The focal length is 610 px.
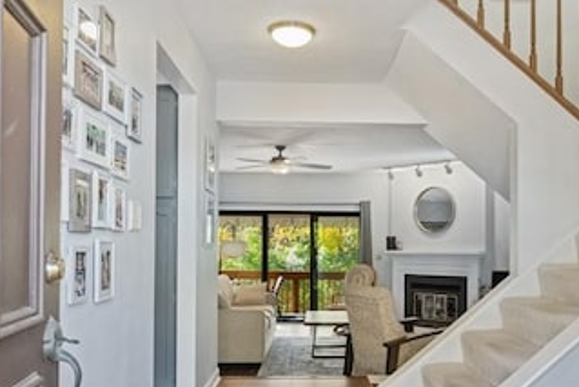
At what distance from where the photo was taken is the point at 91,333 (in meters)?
2.01

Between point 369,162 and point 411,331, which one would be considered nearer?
point 411,331

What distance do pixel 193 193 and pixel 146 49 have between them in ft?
4.75

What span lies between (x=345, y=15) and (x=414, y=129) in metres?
2.20

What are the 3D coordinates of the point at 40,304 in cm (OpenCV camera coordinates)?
(-43, 20, 109)

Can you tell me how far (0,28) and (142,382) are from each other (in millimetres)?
2070

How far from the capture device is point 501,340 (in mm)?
3097

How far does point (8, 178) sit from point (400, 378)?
2.93 meters

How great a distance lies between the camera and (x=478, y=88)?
3635 mm

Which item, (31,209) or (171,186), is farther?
(171,186)

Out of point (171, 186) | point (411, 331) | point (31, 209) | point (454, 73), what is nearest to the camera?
point (31, 209)

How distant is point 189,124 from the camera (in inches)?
160

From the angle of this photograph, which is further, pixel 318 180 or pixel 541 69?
pixel 318 180

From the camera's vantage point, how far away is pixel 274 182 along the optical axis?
33.0 ft

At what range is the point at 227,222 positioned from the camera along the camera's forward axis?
10.7m

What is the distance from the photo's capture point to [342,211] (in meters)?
10.1

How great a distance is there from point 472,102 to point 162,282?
2.51 meters

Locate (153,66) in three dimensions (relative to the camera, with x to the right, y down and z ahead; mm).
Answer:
(-606, -565, 2871)

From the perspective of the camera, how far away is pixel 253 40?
402 centimetres

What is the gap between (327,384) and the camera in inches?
186

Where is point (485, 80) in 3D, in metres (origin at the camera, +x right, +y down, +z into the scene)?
(1.17, -0.66, 3.63)

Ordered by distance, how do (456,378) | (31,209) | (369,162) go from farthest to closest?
(369,162), (456,378), (31,209)

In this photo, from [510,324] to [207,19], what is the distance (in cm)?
243
